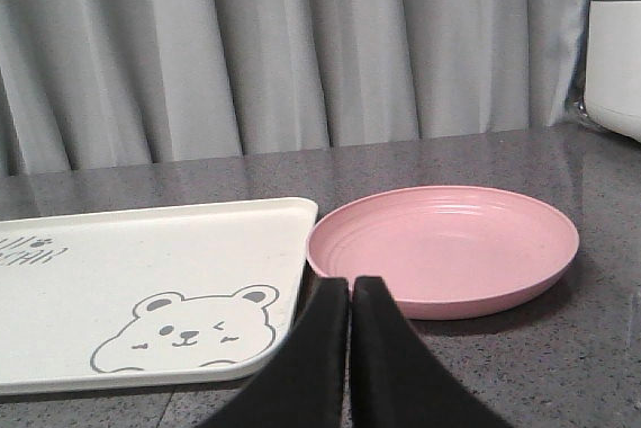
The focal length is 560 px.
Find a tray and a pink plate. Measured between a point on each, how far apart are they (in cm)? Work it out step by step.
Tray: pixel (158, 296), depth: about 41.8 cm
Pink plate: pixel (456, 251), depth: about 43.5 cm
Gap across the image: about 22.8 cm
Depth gap = 43.5 - 41.8 = 1.7 cm
Straight-line distance = sqrt(gap across the image^2 + depth gap^2) = sqrt(22.8^2 + 1.7^2) = 22.9 cm
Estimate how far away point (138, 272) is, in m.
0.463
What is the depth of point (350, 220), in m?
0.482
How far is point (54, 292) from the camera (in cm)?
44.4
